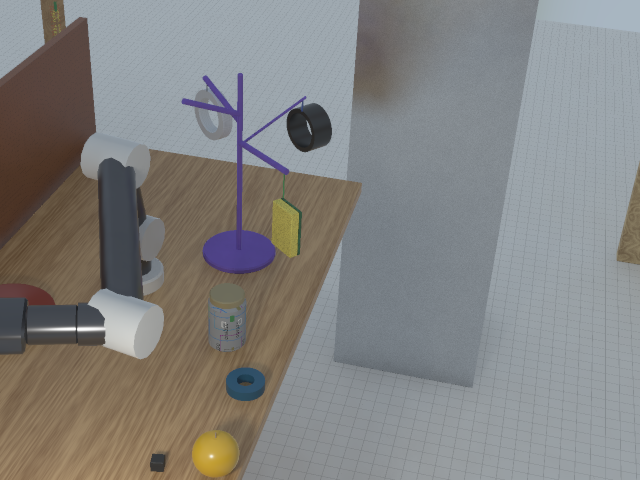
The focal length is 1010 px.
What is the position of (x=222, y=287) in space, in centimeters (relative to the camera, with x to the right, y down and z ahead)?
(-18.3, 8.9, 189.3)

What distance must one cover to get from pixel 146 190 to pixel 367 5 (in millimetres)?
715

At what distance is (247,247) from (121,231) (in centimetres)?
51.8

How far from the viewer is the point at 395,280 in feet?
9.602

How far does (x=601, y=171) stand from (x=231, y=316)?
2808 millimetres

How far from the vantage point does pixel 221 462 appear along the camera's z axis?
1609 mm

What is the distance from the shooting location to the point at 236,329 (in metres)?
1.889

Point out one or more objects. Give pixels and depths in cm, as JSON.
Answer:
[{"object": "jar", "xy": [226, 317], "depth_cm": 186.7}]

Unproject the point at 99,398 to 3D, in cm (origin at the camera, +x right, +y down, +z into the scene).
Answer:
(-39.1, 28.1, 179.3)

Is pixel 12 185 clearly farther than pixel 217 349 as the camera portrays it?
Yes

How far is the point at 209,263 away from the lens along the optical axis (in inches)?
84.77

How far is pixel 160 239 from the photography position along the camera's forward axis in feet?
6.708

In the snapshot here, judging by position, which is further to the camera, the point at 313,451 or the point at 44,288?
the point at 313,451

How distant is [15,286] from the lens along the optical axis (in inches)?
79.82

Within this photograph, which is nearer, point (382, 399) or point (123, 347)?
point (123, 347)

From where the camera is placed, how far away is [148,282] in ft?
6.697

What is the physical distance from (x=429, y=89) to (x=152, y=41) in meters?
2.968

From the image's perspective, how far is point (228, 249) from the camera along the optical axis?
2190 millimetres
